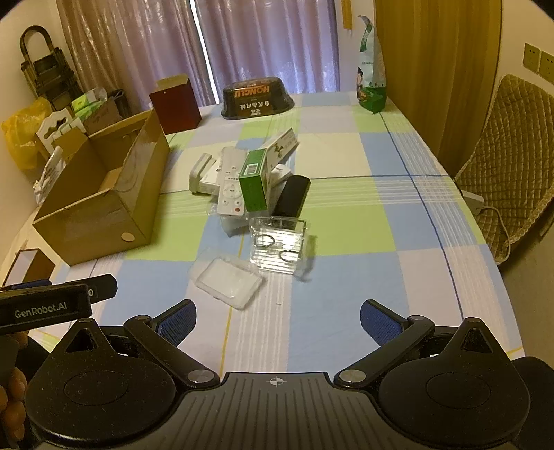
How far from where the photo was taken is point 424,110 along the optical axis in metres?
0.740

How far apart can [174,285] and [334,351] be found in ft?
0.774

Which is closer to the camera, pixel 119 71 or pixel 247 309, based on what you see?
pixel 247 309

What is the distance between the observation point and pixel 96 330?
2.65 inches

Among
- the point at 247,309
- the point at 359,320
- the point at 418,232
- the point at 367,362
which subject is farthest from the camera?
the point at 418,232

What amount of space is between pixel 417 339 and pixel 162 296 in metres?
0.346

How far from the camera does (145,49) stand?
47.19 inches

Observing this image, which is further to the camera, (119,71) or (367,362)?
(119,71)

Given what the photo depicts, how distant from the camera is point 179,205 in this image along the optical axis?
0.471 m

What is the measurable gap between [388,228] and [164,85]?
677 millimetres

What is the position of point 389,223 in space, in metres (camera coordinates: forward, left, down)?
(0.370, -0.173, -0.024)

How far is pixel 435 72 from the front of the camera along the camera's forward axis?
0.618 metres

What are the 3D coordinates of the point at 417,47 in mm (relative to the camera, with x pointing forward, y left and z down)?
(563, -453, -618)

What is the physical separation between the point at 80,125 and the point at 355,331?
1410mm

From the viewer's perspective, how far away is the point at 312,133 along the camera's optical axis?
0.567 m

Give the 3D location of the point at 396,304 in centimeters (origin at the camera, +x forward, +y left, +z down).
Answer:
(28.9, -14.8, 8.0)

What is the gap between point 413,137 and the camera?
516 millimetres

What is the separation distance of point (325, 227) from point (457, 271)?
0.687 feet

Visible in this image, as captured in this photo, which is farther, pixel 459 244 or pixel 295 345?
pixel 459 244

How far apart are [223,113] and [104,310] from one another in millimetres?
609

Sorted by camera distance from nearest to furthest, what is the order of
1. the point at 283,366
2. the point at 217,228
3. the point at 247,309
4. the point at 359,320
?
the point at 283,366, the point at 359,320, the point at 247,309, the point at 217,228

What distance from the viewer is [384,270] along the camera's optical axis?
322mm

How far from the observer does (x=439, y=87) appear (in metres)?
0.656
